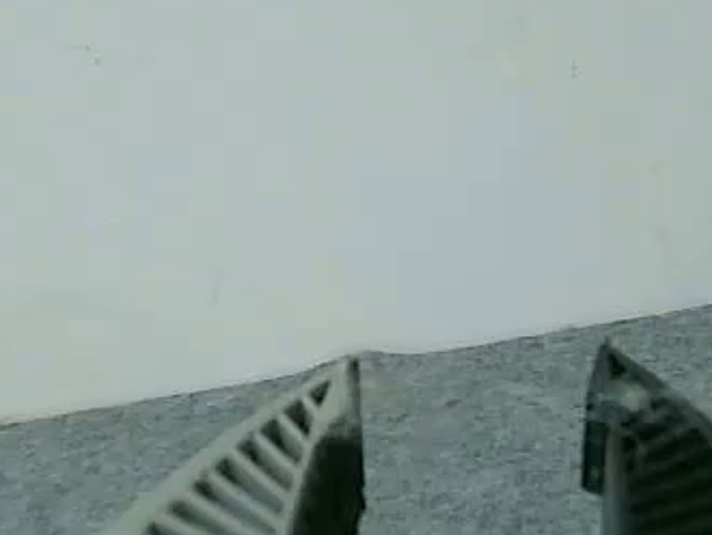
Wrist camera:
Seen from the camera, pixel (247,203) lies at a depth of 472 mm.
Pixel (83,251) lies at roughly 492 mm from the camera.
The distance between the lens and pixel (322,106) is 450 mm.
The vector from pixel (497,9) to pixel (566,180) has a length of 85 mm.
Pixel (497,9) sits 423 mm from the camera.
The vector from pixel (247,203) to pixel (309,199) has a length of 30 mm.
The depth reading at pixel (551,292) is 465 mm.
